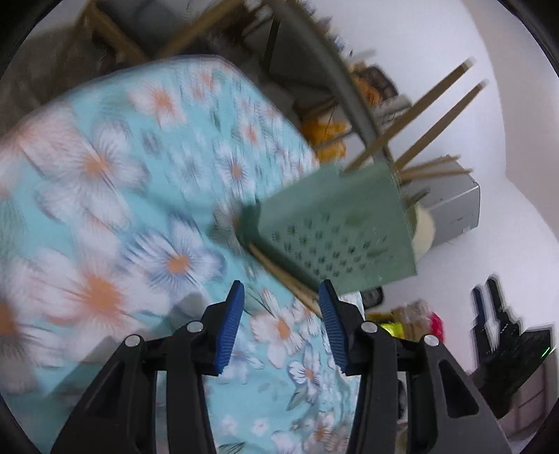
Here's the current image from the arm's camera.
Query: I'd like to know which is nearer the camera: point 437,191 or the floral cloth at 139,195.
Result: floral cloth at 139,195
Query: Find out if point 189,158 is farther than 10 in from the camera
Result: No
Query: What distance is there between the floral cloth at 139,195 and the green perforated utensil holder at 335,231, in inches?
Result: 5.8
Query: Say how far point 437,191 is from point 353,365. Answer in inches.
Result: 82.0
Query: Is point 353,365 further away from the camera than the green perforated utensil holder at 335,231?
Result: No
